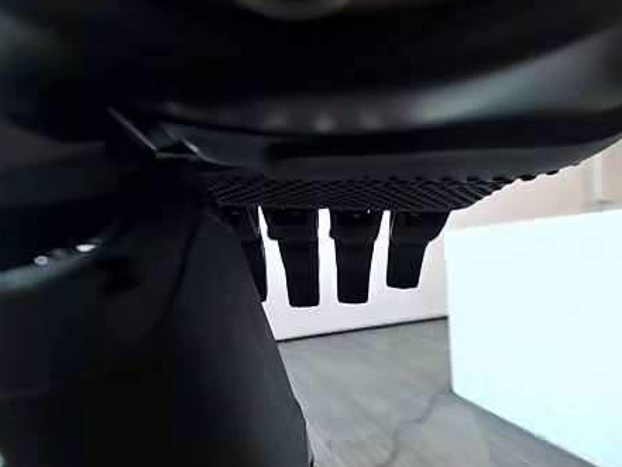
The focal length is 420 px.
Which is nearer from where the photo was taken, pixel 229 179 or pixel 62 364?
pixel 62 364

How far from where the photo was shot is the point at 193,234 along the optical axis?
6.3 cm

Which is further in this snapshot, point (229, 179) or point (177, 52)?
point (229, 179)

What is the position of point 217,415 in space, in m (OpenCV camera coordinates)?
(-0.013, 0.026, 0.062)

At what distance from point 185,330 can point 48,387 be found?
0.053 feet

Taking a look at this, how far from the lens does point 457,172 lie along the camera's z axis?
0.065 meters

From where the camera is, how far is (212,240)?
67 millimetres

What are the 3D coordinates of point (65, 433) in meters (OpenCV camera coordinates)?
(-0.030, 0.024, 0.054)

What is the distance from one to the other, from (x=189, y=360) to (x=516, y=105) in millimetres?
56

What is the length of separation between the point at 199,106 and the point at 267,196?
0.100 ft

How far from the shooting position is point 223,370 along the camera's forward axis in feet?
0.209

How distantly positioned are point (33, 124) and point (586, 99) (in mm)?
70

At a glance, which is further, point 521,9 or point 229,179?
point 229,179

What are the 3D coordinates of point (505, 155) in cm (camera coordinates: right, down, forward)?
(2.8, -1.1, 6.0)

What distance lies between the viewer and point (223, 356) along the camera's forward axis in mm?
64

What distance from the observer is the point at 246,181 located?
0.078m

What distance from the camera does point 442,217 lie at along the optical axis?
0.385 feet

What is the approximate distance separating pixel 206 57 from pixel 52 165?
0.077 ft

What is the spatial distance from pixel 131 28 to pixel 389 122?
0.103 ft

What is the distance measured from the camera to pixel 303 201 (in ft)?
0.283

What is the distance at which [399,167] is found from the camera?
0.063 m
